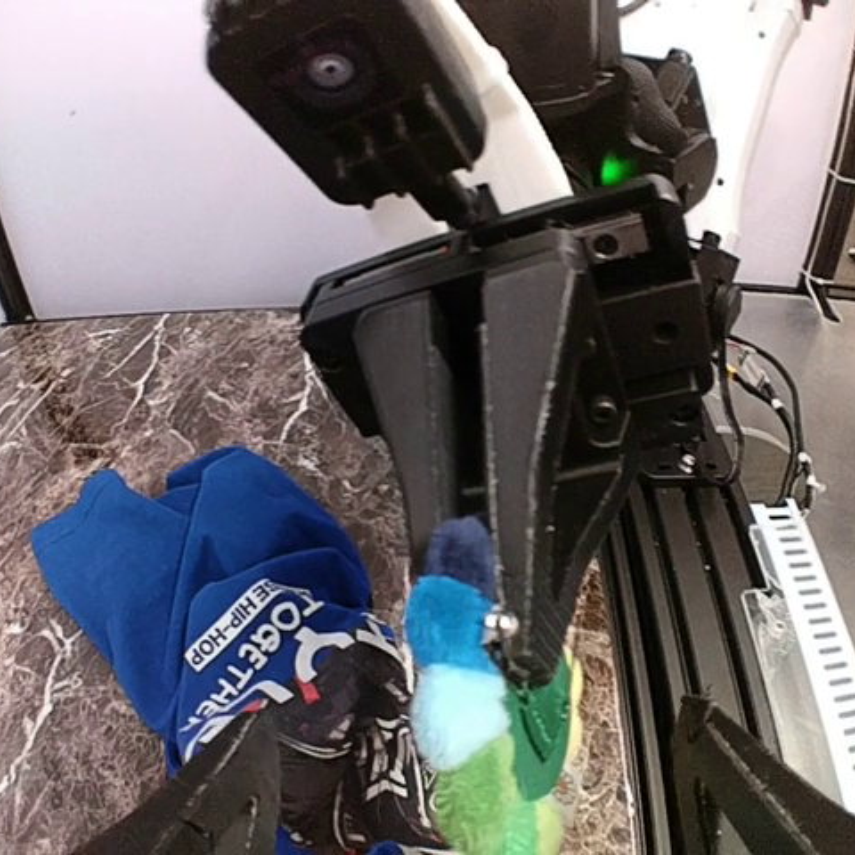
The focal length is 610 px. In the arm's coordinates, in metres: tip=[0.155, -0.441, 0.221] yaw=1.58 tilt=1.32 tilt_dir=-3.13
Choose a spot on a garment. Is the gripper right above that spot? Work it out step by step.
Garment: pixel (219, 592)
Where the gripper would land: (465, 747)
Offset right in the image ≈ -0.122 m
Offset up in the image ≈ 0.128 m
Image right, in the arm's axes = (cos(yaw), sin(yaw)) = (cos(1.58), sin(1.58)) = (-0.009, 1.000)
Image up, in the arm's axes = (-sin(yaw), cos(yaw)) = (-1.000, -0.009)
Move = offset right · image right + offset up · image up = -0.122 · (-0.009, 1.000) + 0.128 · (-1.000, -0.009) = (-0.127, -0.123) m
Target = tip + move = (0.155, -0.441) + (-0.127, -0.123) = (0.028, -0.564) m
Length of the move = √((-0.127)² + (-0.123)²) = 0.177 m
Lined up (within 0.02 m)? 0.177 ≥ 0.02, so no
